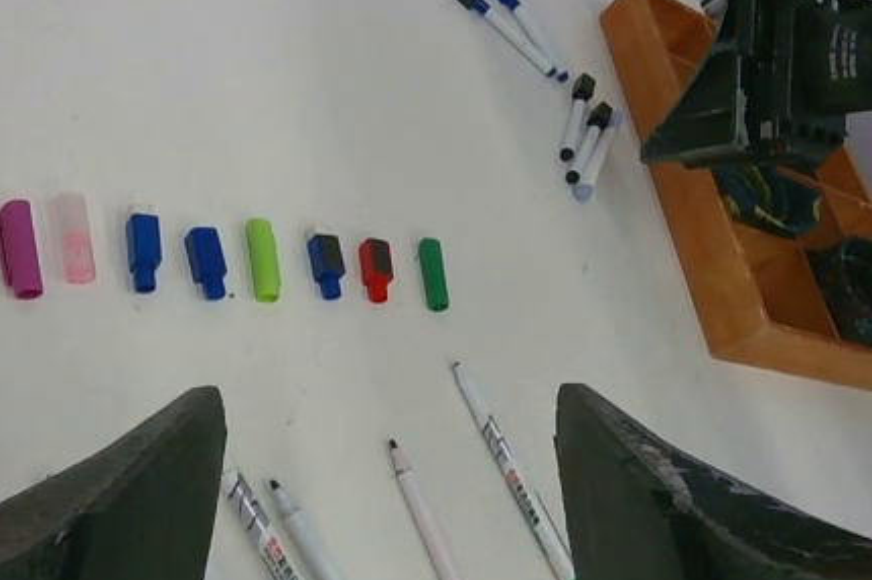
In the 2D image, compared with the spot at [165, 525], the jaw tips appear higher.
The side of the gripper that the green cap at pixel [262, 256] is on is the left.
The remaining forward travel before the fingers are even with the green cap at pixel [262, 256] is 18 cm.
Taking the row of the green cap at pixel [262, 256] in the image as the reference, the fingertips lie below it.
